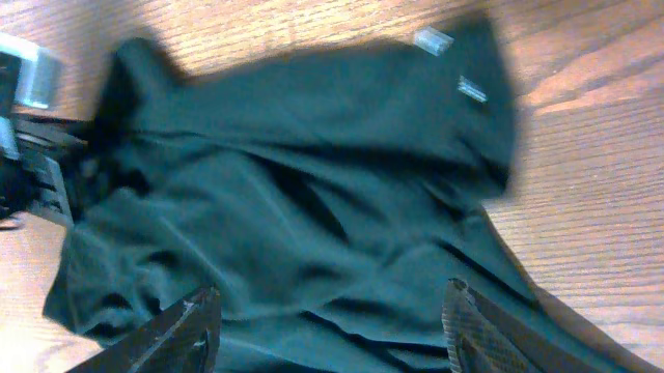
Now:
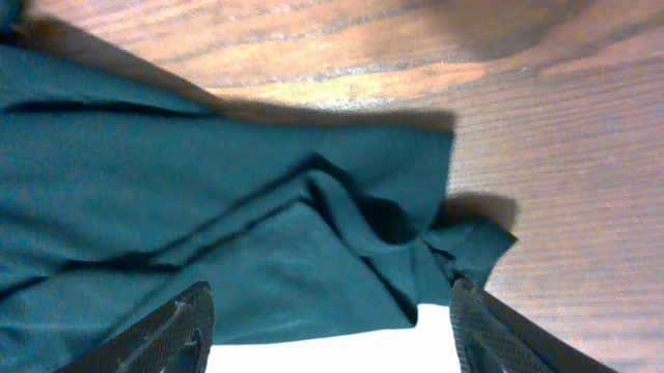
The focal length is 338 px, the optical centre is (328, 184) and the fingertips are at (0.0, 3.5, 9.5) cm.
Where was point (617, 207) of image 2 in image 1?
[603, 215]
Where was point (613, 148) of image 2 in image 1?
[596, 169]
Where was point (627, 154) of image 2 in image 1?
[607, 174]
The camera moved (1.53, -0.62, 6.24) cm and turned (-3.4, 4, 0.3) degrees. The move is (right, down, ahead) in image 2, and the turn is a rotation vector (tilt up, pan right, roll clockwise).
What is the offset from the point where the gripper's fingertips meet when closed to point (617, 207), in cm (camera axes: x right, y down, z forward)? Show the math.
Match in image 1: (603, 215)
Lens distortion: small
Without the rotation = (603, 215) rotated by (3.4, -4, -0.3) degrees = (565, 192)
Parallax in x = 565 − 617 = -52 px
Pixels from centre = 565 − 328 = 237 px
Depth = (focal length × move right − pixels from centre × move ahead) ÷ parallax = (338 × 1.53 − 237 × 6.24) ÷ (-52) = (517.14 − 1478.88) ÷ (-52) = -961.74 ÷ (-52) = 18.5 cm
Right of the camera ≈ 16.1 cm
Down from the camera ≈ 1.3 cm
Offset = (right, down, depth) − fingertips = (16.1, 1.3, 18.5) − (0.0, 3.5, 9.5) = (16.1, -2.2, 9.0) cm
If I closed now, would that point be between the fingertips? no
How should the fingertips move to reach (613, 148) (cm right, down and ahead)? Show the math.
Match in image 1: (596, 169)
Lens distortion: small
Without the rotation = (596, 169) rotated by (3.4, -4, -0.3) degrees = (560, 149)
Parallax in x = 560 − 613 = -53 px
Pixels from centre = 560 − 328 = 232 px
Depth = (focal length × move right − pixels from centre × move ahead) ÷ parallax = (338 × 1.53 − 232 × 6.24) ÷ (-53) = (517.14 − 1447.68) ÷ (-53) = -930.54 ÷ (-53) = 17.6 cm
Right of the camera ≈ 15.1 cm
Down from the camera ≈ -1.9 cm
Offset = (right, down, depth) − fingertips = (15.1, -1.9, 17.6) − (0.0, 3.5, 9.5) = (15.1, -5.4, 8.1) cm
If I closed now, would that point be between the fingertips? no
